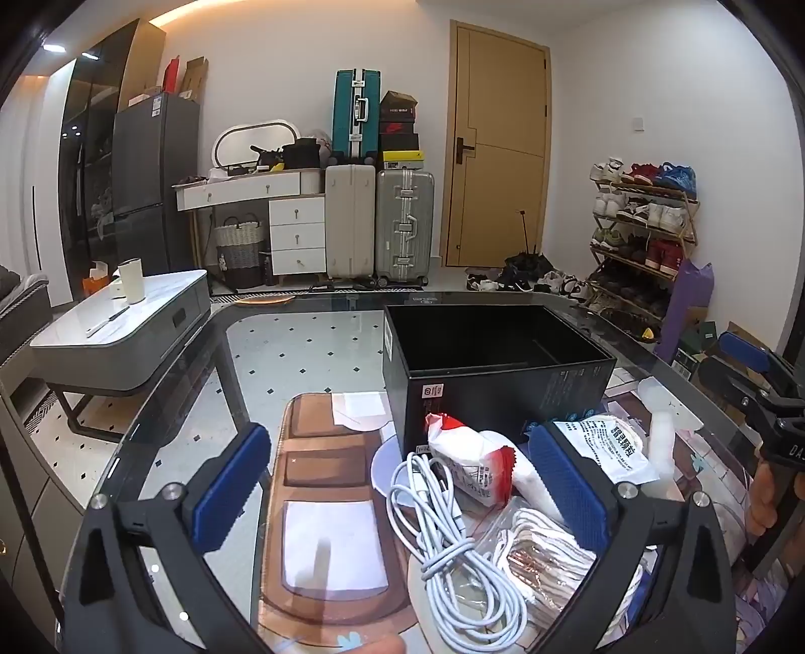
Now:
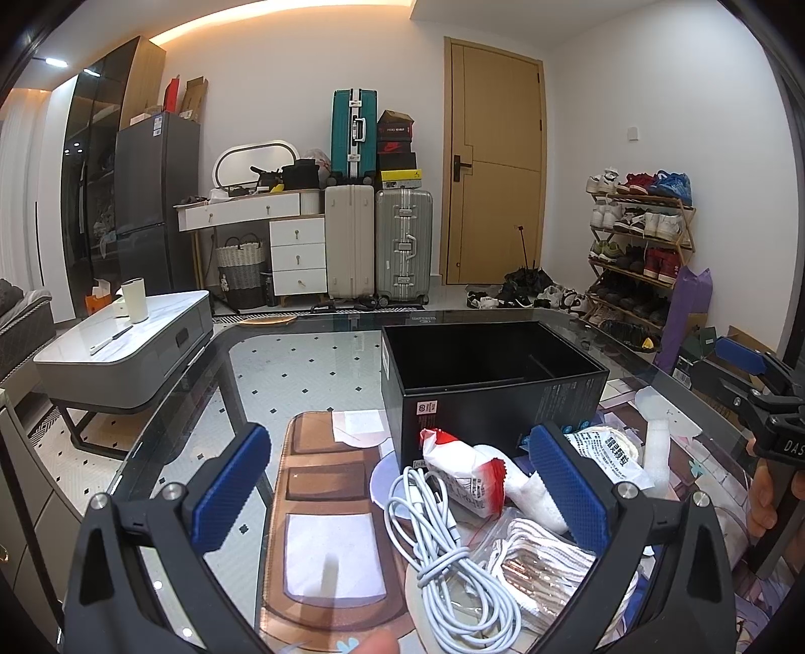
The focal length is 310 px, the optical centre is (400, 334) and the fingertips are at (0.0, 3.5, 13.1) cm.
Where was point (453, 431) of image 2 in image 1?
[459, 416]
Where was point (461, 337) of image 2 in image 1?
[464, 318]
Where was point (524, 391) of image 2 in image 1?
[530, 376]
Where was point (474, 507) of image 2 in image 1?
[479, 496]
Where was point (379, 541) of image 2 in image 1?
[380, 530]
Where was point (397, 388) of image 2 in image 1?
[401, 369]
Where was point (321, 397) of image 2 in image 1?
[319, 377]
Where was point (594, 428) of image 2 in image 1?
[599, 417]
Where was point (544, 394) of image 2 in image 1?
[551, 380]
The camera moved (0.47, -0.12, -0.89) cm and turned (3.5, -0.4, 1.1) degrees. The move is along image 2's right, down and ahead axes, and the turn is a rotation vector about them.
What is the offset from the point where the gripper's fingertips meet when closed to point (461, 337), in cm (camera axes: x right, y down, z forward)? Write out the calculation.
Same point in image 1: (464, 318)
Lens distortion: small
Corrected for the turn = (464, 318) rotated by (-3.5, 0.4, -1.1) degrees = (466, 336)
Parallax in x = 466 - 461 = 5 px, too small to triangulate
Estimated depth ≈ 30.4 cm
Right of the camera = (x - centre x) * depth / focal length = (461 - 400) * 30.4 / 310 = 6.0 cm
Down from the camera = (y - centre y) * depth / focal length = (337 - 334) * 30.4 / 310 = 0.3 cm
From the fingertips = (right, down, depth) - fingertips = (6.0, 0.3, 30.4) - (0.0, 3.5, 13.1) = (6.0, -3.2, 17.3) cm
If I closed now, would that point be between the fingertips? no
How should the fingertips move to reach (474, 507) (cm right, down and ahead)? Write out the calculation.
Same point in image 1: (479, 496)
Lens distortion: noticeable, but triangulation still works here
Corrected for the turn = (479, 496) rotated by (-3.5, 0.4, -1.1) degrees = (488, 520)
Parallax in x = 488 - 474 = 14 px
Pixels from centre = 488 - 400 = 88 px
Depth = (focal length * move right - pixels from centre * move ahead) / parallax = (310 * 0.47 - 88 * (-0.89)) / 14 = (145.7 - (-78.32)) / 14 = 224.02 / 14 = 16.0 cm
Right of the camera ≈ 4.4 cm
Down from the camera ≈ 10.3 cm
From the fingertips = (right, down, depth) - fingertips = (4.4, 10.3, 16.0) - (0.0, 3.5, 13.1) = (4.4, 6.8, 2.9) cm
If I closed now, would that point be between the fingertips? no
